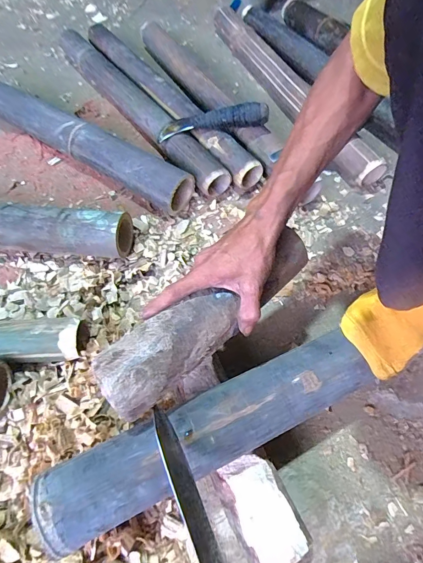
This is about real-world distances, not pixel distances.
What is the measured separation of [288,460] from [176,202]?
1.347 feet

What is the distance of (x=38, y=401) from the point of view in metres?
0.441

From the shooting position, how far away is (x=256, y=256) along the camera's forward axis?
1.093 ft

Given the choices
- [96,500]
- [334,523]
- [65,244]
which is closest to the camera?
[96,500]

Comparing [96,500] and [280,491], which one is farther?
[280,491]

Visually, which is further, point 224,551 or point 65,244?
point 65,244

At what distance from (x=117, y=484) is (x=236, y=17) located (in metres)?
0.983

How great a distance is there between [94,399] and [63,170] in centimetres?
44.4

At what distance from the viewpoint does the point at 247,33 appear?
0.774 metres

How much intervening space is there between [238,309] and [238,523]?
0.225 meters

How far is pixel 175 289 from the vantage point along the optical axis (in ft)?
1.139

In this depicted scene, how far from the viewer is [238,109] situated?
588mm

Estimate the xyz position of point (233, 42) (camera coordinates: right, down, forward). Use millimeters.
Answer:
(54, -577, 786)

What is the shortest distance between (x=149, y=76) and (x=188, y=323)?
590mm

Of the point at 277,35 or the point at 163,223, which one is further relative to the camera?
the point at 277,35

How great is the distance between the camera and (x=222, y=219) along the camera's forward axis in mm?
598

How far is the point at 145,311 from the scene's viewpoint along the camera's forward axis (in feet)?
1.161

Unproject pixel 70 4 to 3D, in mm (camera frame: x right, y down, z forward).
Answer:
(-421, -831, 959)

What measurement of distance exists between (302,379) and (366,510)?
183mm

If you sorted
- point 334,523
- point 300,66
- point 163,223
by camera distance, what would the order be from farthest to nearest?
point 300,66 → point 163,223 → point 334,523

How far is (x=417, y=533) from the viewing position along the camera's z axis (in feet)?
1.347

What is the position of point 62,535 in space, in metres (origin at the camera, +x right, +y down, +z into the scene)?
(-0.127, 0.214, 0.304)

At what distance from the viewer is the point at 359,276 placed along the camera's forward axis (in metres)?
0.549
